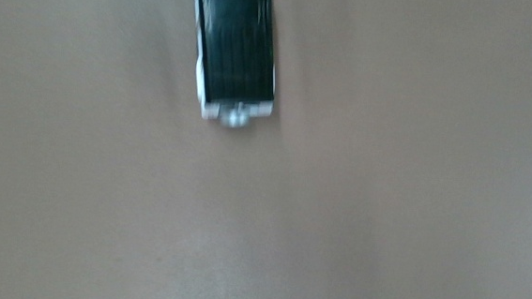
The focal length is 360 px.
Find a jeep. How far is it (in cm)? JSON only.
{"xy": [236, 45], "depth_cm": 23.5}
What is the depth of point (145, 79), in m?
0.261
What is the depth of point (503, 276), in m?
0.333
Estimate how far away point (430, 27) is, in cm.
27.5
